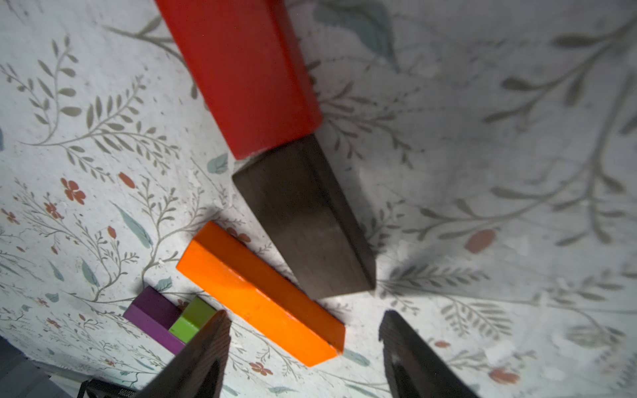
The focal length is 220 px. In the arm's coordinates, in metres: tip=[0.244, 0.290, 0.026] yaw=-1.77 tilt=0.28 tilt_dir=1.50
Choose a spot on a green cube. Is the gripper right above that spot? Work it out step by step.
Green cube: pixel (197, 312)
Spot straight below the gripper: (321, 284)
Gap right in the picture ≈ -0.079 m
Gap up in the picture ≈ -0.040 m
Picture right, in the arm's axes = (cos(yaw), sin(yaw)) = (cos(-1.77), sin(-1.77)) = (-0.198, -0.980)
Picture up, in the arm's axes = (-sin(yaw), cos(yaw)) = (0.980, -0.198)
Move = gap right · picture right + gap up · picture up = -0.079 · (-0.198, -0.980) + (-0.040) · (0.980, -0.198) = (-0.024, 0.085) m
Target = tip + move = (0.244, 0.290) + (-0.024, 0.085) = (0.220, 0.375) m
Length of the move = √((-0.024)² + 0.085²) = 0.088 m
Lined up (within 0.02 m)? 0.088 ≥ 0.02, so no
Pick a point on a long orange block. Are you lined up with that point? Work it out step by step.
Long orange block: pixel (217, 263)
Spot straight below the gripper: (321, 284)
Gap right in the picture ≈ -0.046 m
Gap up in the picture ≈ 0.016 m
Picture right, in the arm's axes = (cos(yaw), sin(yaw)) = (cos(-1.77), sin(-1.77)) = (-0.198, -0.980)
Picture up, in the arm's axes = (-sin(yaw), cos(yaw)) = (0.980, -0.198)
Move = gap right · picture right + gap up · picture up = -0.046 · (-0.198, -0.980) + 0.016 · (0.980, -0.198) = (0.025, 0.042) m
Target = tip + move = (0.244, 0.290) + (0.025, 0.042) = (0.269, 0.332) m
Length of the move = √(0.025² + 0.042²) = 0.049 m
Lined up (within 0.02 m)? 0.049 ≥ 0.02, so no
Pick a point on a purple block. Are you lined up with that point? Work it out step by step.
Purple block: pixel (151, 312)
Spot straight below the gripper: (321, 284)
Gap right in the picture ≈ -0.114 m
Gap up in the picture ≈ -0.048 m
Picture right, in the arm's axes = (cos(yaw), sin(yaw)) = (cos(-1.77), sin(-1.77)) = (-0.198, -0.980)
Picture up, in the arm's axes = (-sin(yaw), cos(yaw)) = (0.980, -0.198)
Move = gap right · picture right + gap up · picture up = -0.114 · (-0.198, -0.980) + (-0.048) · (0.980, -0.198) = (-0.024, 0.121) m
Target = tip + move = (0.244, 0.290) + (-0.024, 0.121) = (0.220, 0.411) m
Length of the move = √((-0.024)² + 0.121²) = 0.123 m
Lined up (within 0.02 m)? 0.123 ≥ 0.02, so no
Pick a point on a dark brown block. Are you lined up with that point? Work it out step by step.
Dark brown block: pixel (288, 187)
Spot straight below the gripper: (321, 284)
Gap right in the picture ≈ -0.009 m
Gap up in the picture ≈ 0.058 m
Picture right, in the arm's axes = (cos(yaw), sin(yaw)) = (cos(-1.77), sin(-1.77)) = (-0.198, -0.980)
Picture up, in the arm's axes = (-sin(yaw), cos(yaw)) = (0.980, -0.198)
Move = gap right · picture right + gap up · picture up = -0.009 · (-0.198, -0.980) + 0.058 · (0.980, -0.198) = (0.059, -0.003) m
Target = tip + move = (0.244, 0.290) + (0.059, -0.003) = (0.303, 0.287) m
Length of the move = √(0.059² + (-0.003)²) = 0.059 m
Lined up (within 0.02 m)? 0.059 ≥ 0.02, so no
